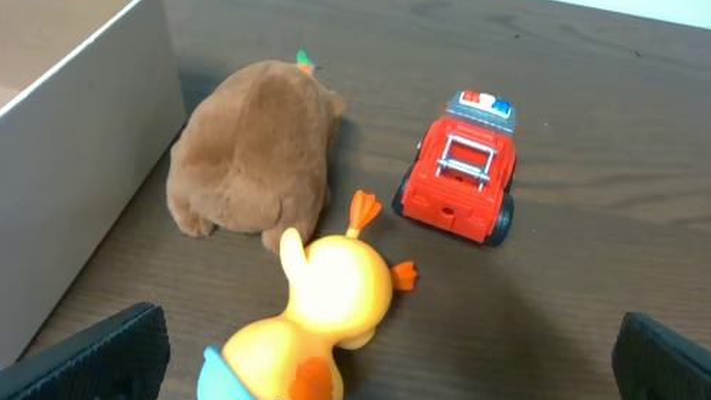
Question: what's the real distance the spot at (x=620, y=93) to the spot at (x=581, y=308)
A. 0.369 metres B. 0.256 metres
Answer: B.

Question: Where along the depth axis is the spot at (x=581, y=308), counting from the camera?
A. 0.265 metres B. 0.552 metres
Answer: A.

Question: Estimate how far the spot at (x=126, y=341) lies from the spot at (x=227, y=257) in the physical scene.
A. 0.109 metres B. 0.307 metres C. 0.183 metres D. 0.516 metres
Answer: C.

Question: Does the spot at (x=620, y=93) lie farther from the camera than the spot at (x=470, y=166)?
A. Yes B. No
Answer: A.

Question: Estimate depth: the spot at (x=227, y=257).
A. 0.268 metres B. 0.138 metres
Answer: A.

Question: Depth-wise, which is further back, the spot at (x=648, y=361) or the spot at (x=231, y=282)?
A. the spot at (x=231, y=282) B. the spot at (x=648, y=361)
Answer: A.

